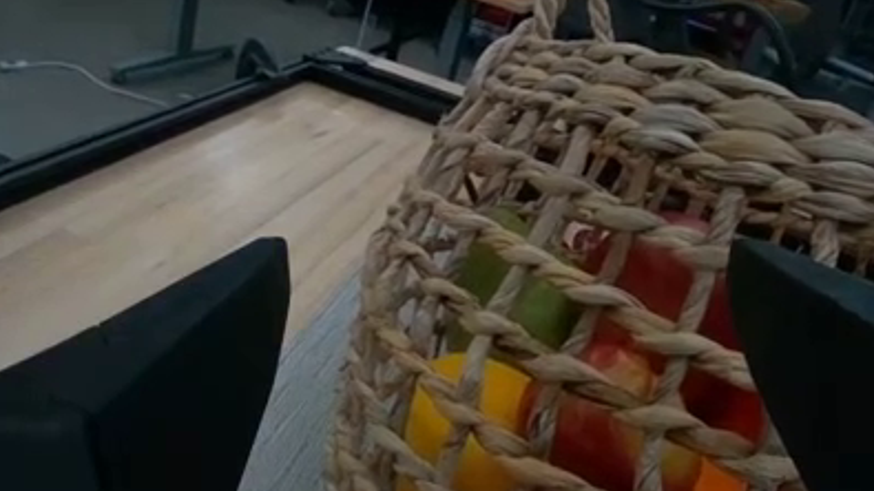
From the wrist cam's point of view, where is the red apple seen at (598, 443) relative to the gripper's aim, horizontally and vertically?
Approximately 2.5 centimeters right and 7.2 centimeters down.
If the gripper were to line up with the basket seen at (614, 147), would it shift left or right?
The basket seen at (614, 147)? right.
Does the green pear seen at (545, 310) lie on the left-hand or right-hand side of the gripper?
Going by the photo, right.
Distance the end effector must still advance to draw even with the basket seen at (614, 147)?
Approximately 9.0 centimeters.
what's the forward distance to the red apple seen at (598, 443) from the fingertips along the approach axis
That'd be 4.4 centimeters.
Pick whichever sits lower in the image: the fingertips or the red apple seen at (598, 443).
The red apple seen at (598, 443) is lower in the image.
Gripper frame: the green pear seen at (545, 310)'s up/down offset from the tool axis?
Looks like 5.2 centimeters down.
